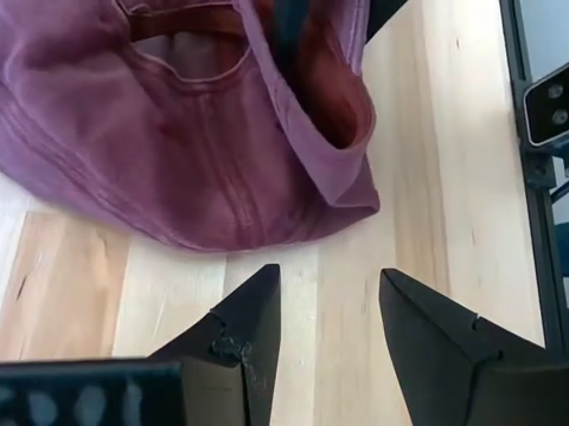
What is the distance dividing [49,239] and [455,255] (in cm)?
20.7

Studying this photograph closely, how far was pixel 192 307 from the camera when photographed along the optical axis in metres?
0.18

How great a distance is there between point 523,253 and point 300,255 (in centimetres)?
14.4

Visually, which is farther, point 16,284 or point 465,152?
point 465,152

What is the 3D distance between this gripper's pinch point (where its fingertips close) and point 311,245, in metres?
0.09

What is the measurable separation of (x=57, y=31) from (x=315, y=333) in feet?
0.53

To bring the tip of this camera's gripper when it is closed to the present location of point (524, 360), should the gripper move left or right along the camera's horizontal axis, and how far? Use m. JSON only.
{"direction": "right", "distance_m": 0.023}

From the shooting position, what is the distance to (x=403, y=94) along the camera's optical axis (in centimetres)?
23.9

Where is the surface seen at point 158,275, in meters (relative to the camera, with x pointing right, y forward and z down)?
(-0.057, 0.176, 0.028)

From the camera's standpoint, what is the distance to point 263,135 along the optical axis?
0.18 metres

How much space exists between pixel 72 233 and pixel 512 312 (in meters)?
0.24

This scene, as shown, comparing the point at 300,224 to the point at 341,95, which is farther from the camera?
the point at 300,224

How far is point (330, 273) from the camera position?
196mm

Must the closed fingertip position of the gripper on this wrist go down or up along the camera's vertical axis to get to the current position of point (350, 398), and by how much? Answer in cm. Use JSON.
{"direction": "down", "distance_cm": 6.9}

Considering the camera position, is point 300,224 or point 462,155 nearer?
point 300,224

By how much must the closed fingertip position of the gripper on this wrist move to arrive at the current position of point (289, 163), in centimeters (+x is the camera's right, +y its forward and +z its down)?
(-1.2, 6.8, -4.3)

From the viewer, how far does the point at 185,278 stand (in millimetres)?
178

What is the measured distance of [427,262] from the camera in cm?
21.2

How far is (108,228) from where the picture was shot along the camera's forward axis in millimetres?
176

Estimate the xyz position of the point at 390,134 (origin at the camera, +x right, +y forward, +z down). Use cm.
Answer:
(6.4, 22.9, -4.7)

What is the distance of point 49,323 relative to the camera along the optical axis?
16.1 cm

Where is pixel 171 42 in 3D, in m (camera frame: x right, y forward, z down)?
(-0.057, 0.196, -0.086)

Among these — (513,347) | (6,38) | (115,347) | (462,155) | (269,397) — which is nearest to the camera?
(513,347)

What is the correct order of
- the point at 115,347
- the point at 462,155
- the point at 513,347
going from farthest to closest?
the point at 462,155, the point at 115,347, the point at 513,347

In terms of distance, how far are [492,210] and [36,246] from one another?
245 mm

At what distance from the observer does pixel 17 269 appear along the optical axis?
16.3cm

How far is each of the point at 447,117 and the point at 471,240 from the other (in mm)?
81
